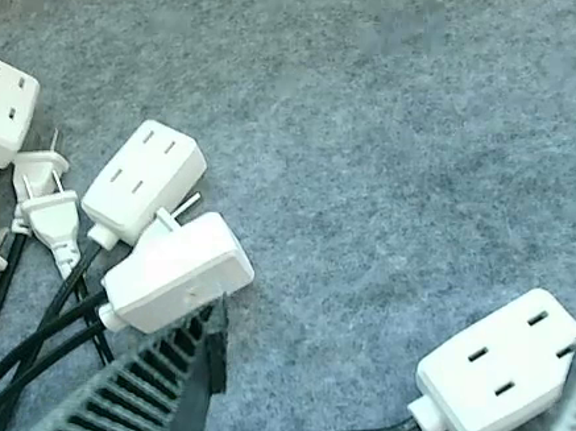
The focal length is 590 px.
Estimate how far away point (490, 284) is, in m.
0.231
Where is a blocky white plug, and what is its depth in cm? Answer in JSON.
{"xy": [178, 272], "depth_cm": 21.6}
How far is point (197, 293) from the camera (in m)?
0.222
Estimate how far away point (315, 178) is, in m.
0.278
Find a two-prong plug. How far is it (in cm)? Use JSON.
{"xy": [50, 215], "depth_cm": 26.7}
